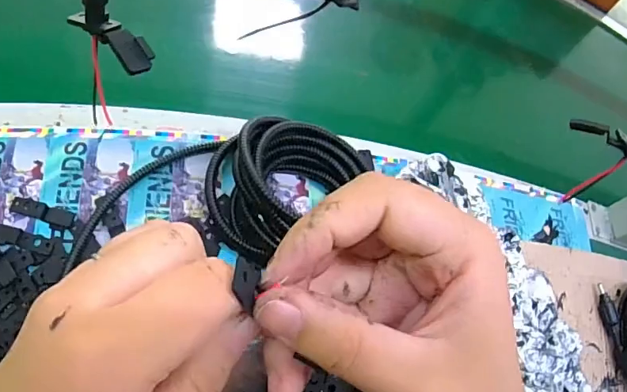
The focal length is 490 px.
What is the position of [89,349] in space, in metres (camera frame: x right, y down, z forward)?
(-0.055, 0.037, 0.107)

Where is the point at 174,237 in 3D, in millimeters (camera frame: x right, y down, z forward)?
(-43, 13, 146)

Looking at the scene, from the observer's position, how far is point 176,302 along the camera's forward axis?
0.123 metres

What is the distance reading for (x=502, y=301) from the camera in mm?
153

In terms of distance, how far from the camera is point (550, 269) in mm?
417

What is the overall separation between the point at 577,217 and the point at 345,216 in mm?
422

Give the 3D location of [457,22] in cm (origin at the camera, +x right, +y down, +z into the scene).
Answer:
(27.7, -32.8, 84.1)

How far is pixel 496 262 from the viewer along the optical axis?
15.4 cm

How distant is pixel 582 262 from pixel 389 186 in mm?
381

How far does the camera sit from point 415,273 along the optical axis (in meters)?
0.162

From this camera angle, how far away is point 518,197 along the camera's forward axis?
1.448 ft

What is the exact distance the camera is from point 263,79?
6.421 feet

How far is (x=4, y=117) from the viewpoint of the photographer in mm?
334

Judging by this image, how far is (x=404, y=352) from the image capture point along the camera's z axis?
0.457ft
